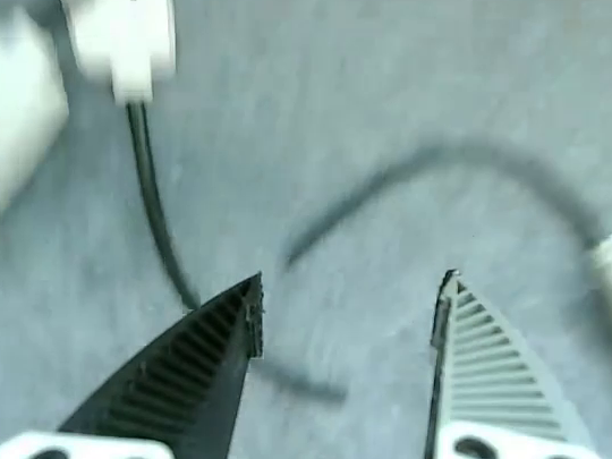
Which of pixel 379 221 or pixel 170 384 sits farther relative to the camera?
pixel 379 221

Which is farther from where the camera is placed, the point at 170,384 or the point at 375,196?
the point at 375,196

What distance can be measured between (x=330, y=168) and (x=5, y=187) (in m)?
0.100

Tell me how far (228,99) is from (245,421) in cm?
10.6

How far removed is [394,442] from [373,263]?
61mm

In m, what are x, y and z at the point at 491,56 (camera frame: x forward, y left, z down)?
(0.178, -0.064, -0.060)

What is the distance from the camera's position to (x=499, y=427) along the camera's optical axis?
0.079m

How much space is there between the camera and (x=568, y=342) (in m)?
0.184

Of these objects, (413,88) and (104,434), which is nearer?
(104,434)

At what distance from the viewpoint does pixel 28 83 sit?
13.6 cm

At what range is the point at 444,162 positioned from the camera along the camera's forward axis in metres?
0.177

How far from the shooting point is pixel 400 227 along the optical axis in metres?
0.176

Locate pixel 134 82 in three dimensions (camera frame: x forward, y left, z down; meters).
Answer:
(0.148, 0.050, -0.043)

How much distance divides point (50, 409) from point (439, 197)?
145mm

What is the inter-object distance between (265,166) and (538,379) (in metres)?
0.107

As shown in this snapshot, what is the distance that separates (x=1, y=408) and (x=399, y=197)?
14.5 cm

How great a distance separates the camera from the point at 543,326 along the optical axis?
7.20 inches

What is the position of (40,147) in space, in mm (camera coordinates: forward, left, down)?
(149, 78, -24)

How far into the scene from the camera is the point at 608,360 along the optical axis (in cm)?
18.6

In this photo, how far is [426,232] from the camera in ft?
0.582

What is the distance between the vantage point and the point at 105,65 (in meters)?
0.145
